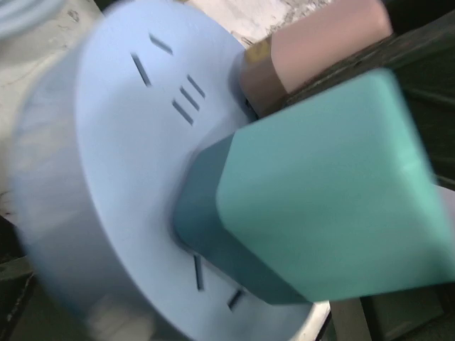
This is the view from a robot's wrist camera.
Assuming the brown-pink plug at pixel <312, 47> and the teal plug at pixel <326, 198> were identical in real size, which would cover fewer pixels, the brown-pink plug at pixel <312, 47> or the teal plug at pixel <326, 198>? -> the brown-pink plug
If the image centre were the origin and the x-axis pointed right, would the brown-pink plug at pixel <312, 47>'s x value be negative or positive? -> positive
What sign is the teal plug at pixel <326, 198>'s horizontal offset from centre if leftward counts as positive, negative or positive? -> negative
